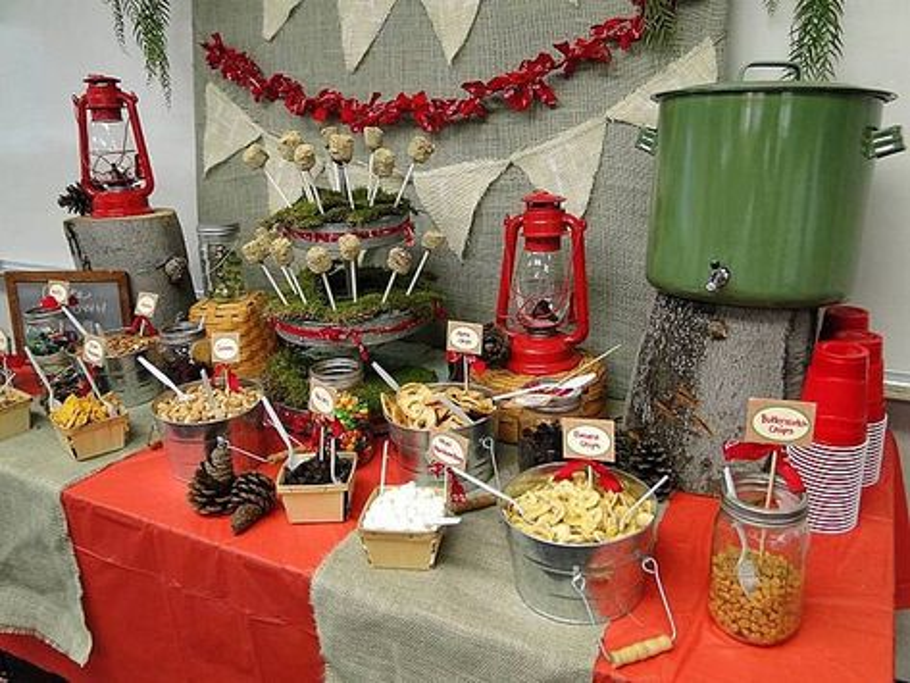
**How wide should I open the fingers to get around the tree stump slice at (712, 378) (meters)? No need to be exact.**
Close to 0.2 metres.

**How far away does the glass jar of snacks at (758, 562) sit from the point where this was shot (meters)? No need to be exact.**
1.1 metres.

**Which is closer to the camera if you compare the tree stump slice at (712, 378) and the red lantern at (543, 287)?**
the tree stump slice

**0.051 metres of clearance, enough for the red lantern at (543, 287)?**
no

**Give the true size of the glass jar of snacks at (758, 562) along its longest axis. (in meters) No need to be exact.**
It's about 0.2 metres long.

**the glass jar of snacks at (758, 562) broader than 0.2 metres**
no

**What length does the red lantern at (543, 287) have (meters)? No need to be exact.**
Probably 0.3 metres.

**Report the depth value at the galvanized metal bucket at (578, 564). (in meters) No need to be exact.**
Around 1.1 metres.

